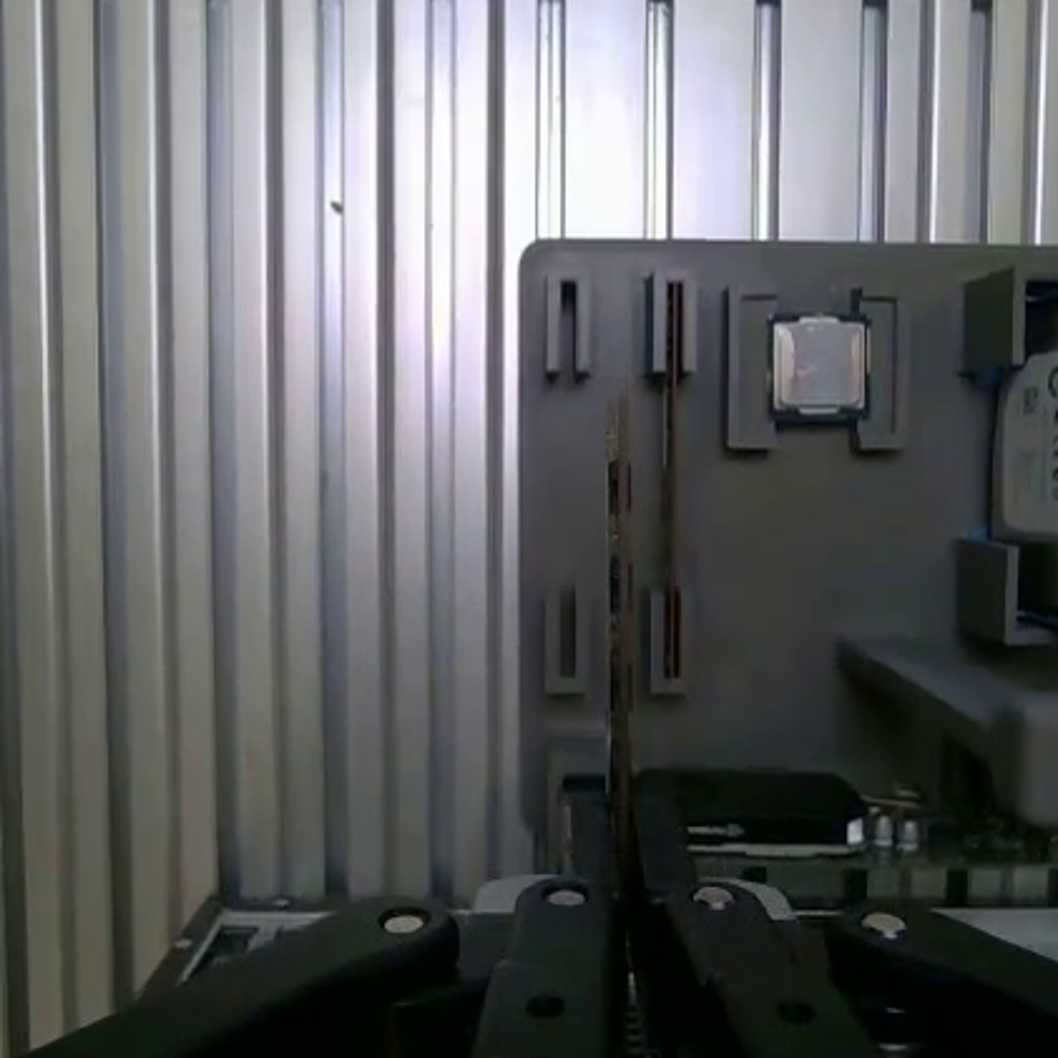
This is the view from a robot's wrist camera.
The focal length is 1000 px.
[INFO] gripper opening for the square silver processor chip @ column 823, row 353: 3.3 centimeters
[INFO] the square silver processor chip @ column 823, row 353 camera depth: 34.2 centimeters
